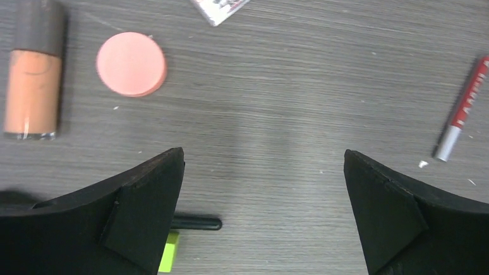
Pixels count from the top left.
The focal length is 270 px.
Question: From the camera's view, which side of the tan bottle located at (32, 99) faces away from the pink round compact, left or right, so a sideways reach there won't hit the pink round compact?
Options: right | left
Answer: left

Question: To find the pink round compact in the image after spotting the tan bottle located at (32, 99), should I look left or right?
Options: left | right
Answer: right

